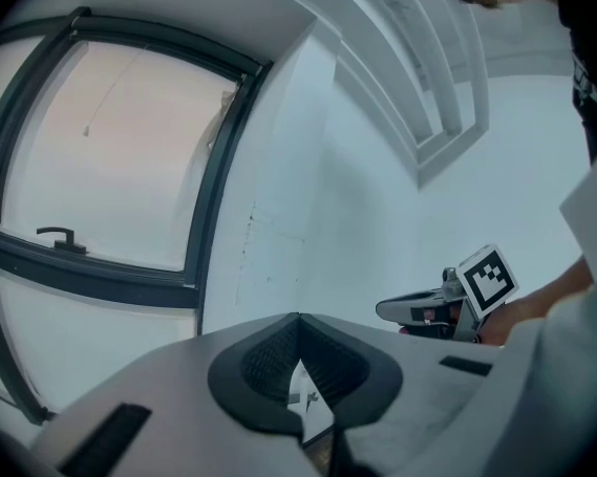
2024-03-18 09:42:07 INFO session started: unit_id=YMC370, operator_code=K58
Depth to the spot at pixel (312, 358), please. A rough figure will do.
It's roughly 9 cm from the lens.
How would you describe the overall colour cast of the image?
The image has a cool, bluish cast across most of the scene.
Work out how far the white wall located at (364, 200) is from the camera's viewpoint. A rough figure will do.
Estimated at 47 cm.
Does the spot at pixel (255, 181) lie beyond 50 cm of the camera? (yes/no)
no
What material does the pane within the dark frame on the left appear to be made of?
The pane appears to be made of glass.
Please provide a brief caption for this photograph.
Gripper's view of a white-walled room
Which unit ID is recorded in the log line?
YMC370
